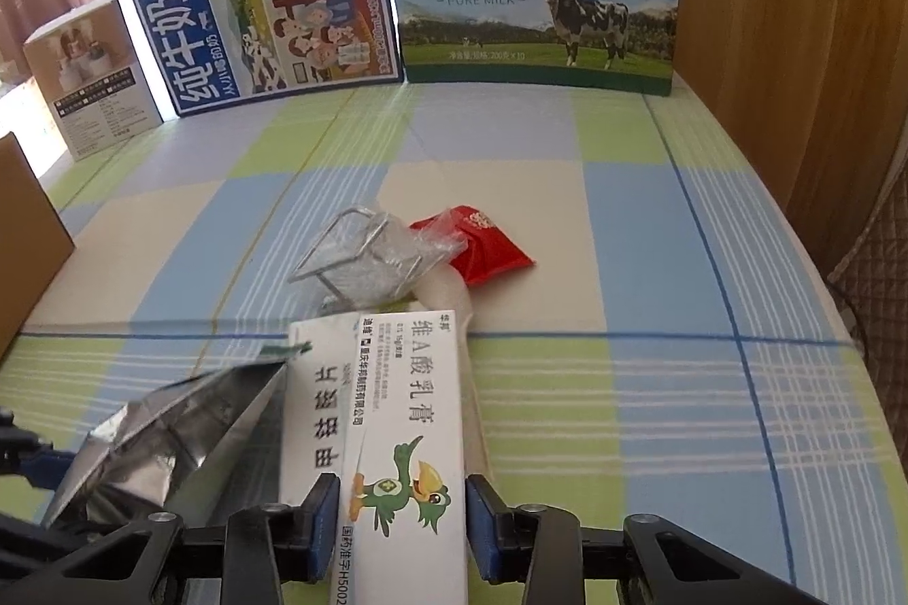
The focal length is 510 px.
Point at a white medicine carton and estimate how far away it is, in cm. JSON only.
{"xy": [400, 548], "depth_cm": 12.2}
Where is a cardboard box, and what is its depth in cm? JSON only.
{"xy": [83, 61], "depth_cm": 42.5}
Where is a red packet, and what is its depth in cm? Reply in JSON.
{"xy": [491, 254], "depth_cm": 26.8}
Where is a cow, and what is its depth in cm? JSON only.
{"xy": [578, 18], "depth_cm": 36.8}
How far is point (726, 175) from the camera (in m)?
0.315
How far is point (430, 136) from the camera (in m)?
0.389
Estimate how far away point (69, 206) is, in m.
0.440
